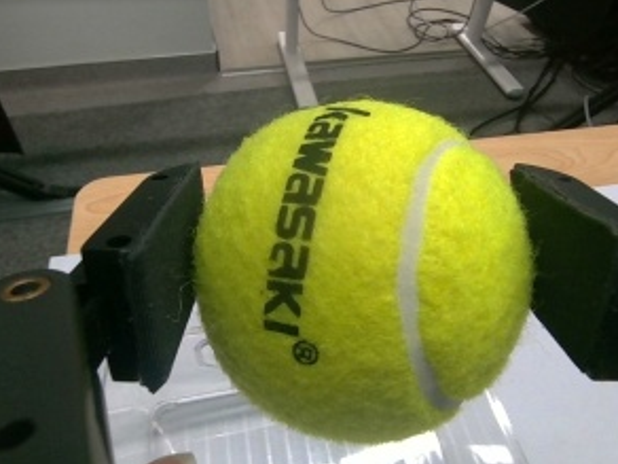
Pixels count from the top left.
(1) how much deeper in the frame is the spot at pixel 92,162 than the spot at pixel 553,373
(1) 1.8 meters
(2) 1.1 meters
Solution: (2) 1.1 meters
